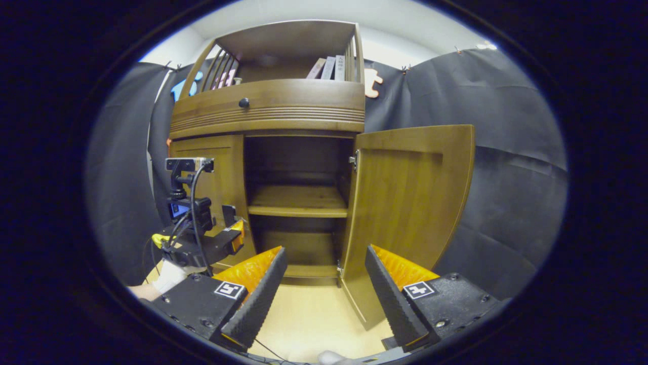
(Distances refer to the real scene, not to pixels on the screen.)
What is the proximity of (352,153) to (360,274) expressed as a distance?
1.118 feet

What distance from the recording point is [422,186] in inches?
6.56

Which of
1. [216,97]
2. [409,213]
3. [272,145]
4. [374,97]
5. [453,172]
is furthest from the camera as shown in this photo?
[374,97]

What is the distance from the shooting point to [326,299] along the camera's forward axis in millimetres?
448

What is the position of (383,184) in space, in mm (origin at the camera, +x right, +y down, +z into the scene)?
(98, -4, 255)

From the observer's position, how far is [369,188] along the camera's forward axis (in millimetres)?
308

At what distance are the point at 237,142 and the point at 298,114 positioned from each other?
6.45 inches

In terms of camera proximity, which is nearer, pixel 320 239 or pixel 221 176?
pixel 221 176

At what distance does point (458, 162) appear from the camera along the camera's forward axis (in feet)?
0.367

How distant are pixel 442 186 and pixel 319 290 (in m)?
0.589

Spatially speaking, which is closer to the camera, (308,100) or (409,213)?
(409,213)

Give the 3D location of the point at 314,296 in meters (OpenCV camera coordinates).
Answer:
(-0.037, 0.455, 0.461)

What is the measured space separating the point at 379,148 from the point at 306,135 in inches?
6.75

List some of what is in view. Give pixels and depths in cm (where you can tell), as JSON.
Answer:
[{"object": "round knob", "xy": [244, 103], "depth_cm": 28.9}, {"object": "light wooden floor", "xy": [309, 319]}, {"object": "inner shelf", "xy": [298, 200], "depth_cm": 47.9}]

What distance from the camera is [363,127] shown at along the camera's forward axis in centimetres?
34.2

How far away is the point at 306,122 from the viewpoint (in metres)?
0.329

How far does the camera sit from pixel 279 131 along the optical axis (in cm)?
33.6

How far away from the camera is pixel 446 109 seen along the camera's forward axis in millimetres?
584
